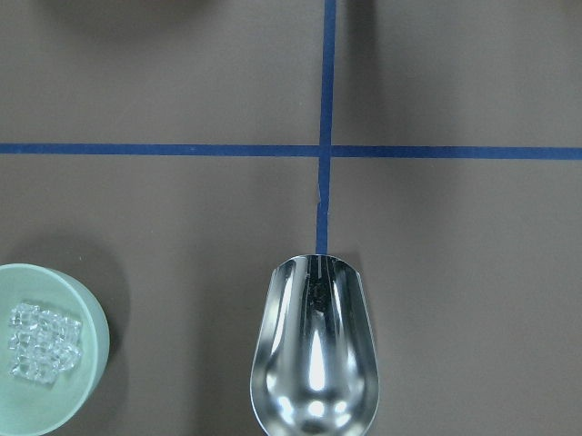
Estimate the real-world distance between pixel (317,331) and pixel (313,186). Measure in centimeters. ~12.2cm
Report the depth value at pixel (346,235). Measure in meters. ~0.361m
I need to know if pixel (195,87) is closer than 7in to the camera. No
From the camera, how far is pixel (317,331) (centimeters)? ~33.8cm
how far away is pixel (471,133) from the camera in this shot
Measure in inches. ~13.9in
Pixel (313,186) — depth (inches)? ~14.4in
